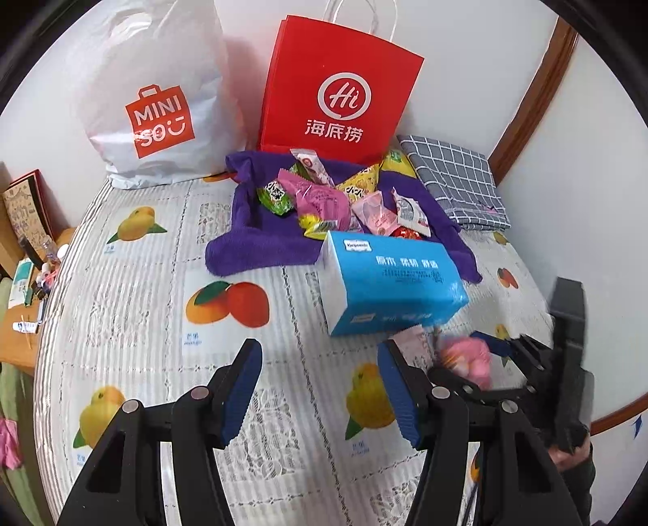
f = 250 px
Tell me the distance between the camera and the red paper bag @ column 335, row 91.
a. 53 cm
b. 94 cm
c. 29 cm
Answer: c
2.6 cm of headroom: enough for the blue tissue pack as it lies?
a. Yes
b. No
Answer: b
